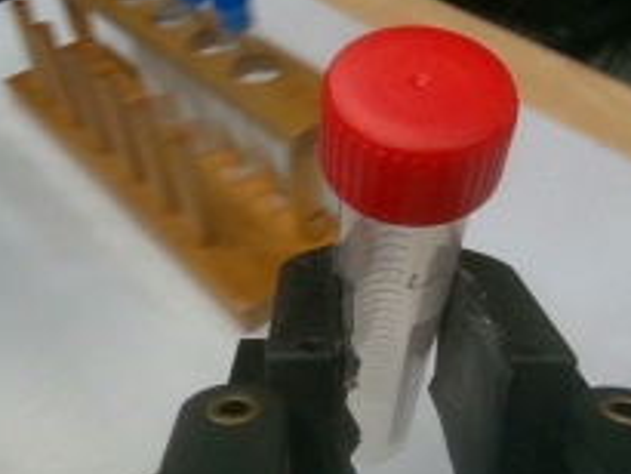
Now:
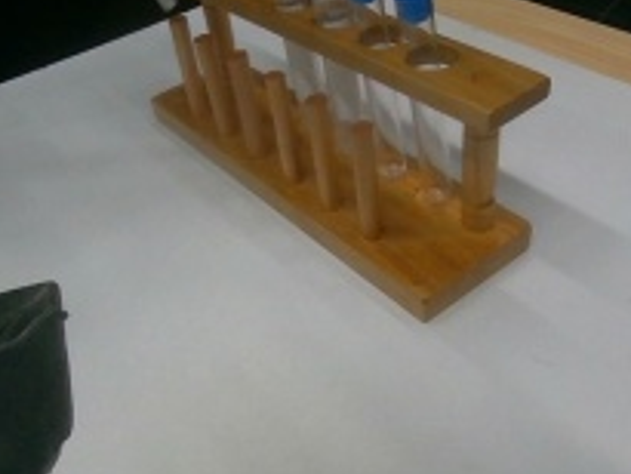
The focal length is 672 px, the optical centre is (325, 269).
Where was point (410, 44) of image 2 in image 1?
[237, 51]
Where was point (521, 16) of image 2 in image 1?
[406, 8]
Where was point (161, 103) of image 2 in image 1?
[15, 85]
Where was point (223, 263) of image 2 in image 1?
[55, 263]
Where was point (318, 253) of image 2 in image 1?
[154, 257]
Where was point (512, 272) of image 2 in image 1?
hidden
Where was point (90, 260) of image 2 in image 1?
out of view
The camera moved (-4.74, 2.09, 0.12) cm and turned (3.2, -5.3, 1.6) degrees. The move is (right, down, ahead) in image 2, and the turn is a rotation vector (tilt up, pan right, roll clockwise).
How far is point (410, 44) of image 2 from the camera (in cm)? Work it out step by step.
In image 1: (237, 51)
Lens distortion: small
Without the rotation = (237, 51) rotated by (-3.2, 5.3, -1.6) degrees = (295, 95)
Disparity in x = 295 - 410 = -115 px
Pixels from centre = 295 - 325 = -30 px
Depth = (focal length * move right - pixels from centre * move ahead) / disparity = (672 * (-4.74) - (-30) * 0.12) / (-115) = (-3185.28 - (-3.6)) / (-115) = -3181.68 / (-115) = 27.7 cm
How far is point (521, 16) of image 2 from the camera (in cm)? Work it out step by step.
In image 1: (406, 8)
Lens distortion: small
Without the rotation = (406, 8) rotated by (-3.2, 5.3, -1.6) degrees = (461, 44)
Disparity in x = 461 - 521 = -60 px
Pixels from centre = 461 - 325 = 136 px
Depth = (focal length * move right - pixels from centre * move ahead) / disparity = (672 * (-4.74) - 136 * 0.12) / (-60) = (-3185.28 - 16.32) / (-60) = -3201.6 / (-60) = 53.4 cm
